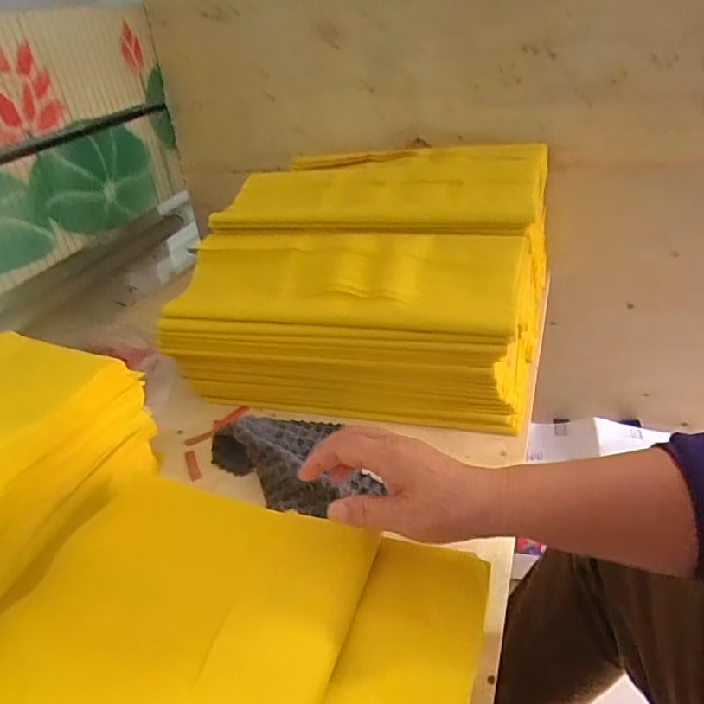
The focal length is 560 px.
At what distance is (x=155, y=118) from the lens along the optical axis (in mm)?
959

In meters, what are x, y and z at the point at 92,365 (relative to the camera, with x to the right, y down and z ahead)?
(-0.230, 0.012, 0.505)

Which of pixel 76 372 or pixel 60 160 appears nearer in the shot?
pixel 76 372

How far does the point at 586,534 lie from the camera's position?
0.347 meters

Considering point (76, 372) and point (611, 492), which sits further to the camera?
point (76, 372)

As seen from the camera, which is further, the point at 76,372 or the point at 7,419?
the point at 76,372

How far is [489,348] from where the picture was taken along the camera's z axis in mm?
501

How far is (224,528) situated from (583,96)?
0.791 m

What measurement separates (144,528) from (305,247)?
0.317 m

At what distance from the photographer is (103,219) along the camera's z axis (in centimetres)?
87.0

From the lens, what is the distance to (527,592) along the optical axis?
59.2 centimetres

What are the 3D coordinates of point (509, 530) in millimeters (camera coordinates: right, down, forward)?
(100, 113, 353)

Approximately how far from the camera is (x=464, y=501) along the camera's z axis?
350mm

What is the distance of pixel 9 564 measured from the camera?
1.404 ft

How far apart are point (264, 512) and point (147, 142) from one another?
73.9 centimetres

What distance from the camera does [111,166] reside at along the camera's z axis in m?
0.878

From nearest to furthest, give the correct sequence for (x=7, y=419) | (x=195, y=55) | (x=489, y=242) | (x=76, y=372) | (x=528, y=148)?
(x=7, y=419)
(x=76, y=372)
(x=489, y=242)
(x=528, y=148)
(x=195, y=55)

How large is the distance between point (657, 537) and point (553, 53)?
696 mm

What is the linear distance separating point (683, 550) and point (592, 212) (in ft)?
1.962

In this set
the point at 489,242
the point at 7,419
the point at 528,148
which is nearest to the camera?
the point at 7,419

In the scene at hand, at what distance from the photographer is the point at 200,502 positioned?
1.511 feet

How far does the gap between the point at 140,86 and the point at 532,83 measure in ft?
2.015

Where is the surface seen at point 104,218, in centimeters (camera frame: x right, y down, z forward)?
(-37.7, -20.3, 86.8)
